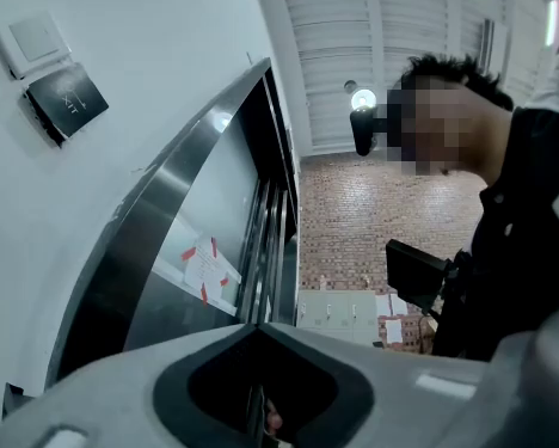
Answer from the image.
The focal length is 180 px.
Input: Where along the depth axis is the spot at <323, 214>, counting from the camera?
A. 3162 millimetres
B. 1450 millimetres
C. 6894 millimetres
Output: A.
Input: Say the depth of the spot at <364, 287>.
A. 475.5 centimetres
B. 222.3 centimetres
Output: B.
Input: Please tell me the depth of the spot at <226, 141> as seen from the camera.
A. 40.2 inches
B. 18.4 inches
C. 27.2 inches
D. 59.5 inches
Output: A.
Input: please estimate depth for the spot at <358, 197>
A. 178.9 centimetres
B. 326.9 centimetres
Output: B.
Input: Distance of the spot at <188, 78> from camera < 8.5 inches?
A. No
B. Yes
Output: A.
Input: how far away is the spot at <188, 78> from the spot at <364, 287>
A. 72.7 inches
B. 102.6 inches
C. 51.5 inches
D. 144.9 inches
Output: B.
